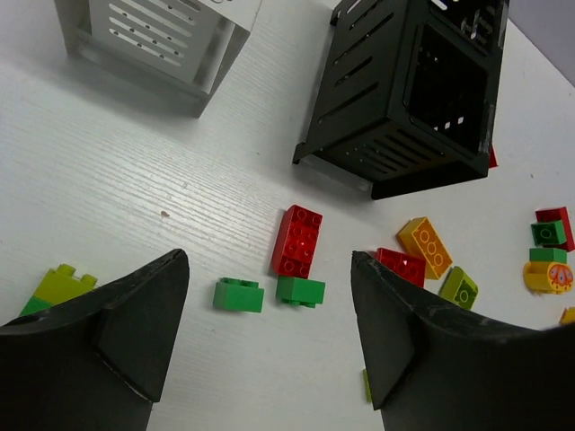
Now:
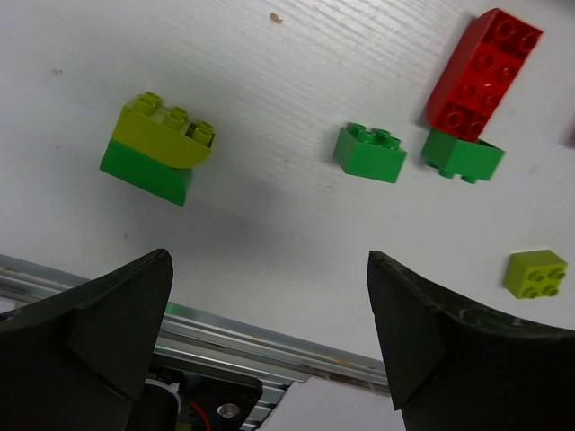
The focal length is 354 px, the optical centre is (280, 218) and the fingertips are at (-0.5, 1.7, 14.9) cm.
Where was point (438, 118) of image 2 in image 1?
[279, 267]
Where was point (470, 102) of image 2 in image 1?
[295, 255]
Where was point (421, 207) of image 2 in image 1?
[286, 338]
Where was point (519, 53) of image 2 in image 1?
[314, 226]
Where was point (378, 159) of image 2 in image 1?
[245, 295]
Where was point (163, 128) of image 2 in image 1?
[81, 285]
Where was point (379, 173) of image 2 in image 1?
[248, 306]
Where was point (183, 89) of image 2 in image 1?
[93, 262]
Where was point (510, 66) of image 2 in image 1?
[311, 233]
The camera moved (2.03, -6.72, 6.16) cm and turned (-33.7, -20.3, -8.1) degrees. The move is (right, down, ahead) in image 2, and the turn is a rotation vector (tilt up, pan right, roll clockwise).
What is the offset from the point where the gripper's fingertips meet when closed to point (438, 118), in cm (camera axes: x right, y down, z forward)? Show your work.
In image 1: (279, 267)
Lens distortion: small
Without the rotation = (279, 267) rotated by (33.7, 20.3, 8.1) degrees = (429, 50)
Disparity in y = 50 − 118 = -68 px
Pixels from centre = 50 − 218 = -168 px
Depth = (focal length × move down − pixels from centre × move ahead) / disparity = (354 × (-6.72) − (-168) × 6.16) / (-68) = (-2378.88 − (-1034.88)) / (-68) = -1344 / (-68) = 19.8 cm
Right of the camera = (x − centre x) × depth / focal length = (438 − 280) × 19.8 / 354 = 8.8 cm
Down from the camera = (y − centre y) × depth / focal length = (118 − 218) × 19.8 / 354 = -5.6 cm
Offset = (right, down, depth) − fingertips = (8.8, -5.6, 19.8) − (-0.5, 1.7, 14.9) = (9.3, -7.3, 4.9) cm
Between the fingers? no
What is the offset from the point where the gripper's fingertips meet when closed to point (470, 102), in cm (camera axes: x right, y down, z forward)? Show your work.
In image 1: (295, 255)
Lens distortion: small
Without the rotation = (295, 255) rotated by (33.7, 20.3, 8.1) degrees = (453, 36)
Disparity in y = 36 − 102 = -66 px
Pixels from centre = 36 − 218 = -182 px
Depth = (focal length × move down − pixels from centre × move ahead) / disparity = (354 × (-6.72) − (-182) × 6.16) / (-66) = (-2378.88 − (-1121.12)) / (-66) = -1257.76 / (-66) = 19.1 cm
Right of the camera ≈ 10.4 cm
Down from the camera ≈ -6.3 cm
Offset = (right, down, depth) − fingertips = (10.4, -6.3, 19.1) − (-0.5, 1.7, 14.9) = (10.9, -8.0, 4.2) cm
Between the fingers? no
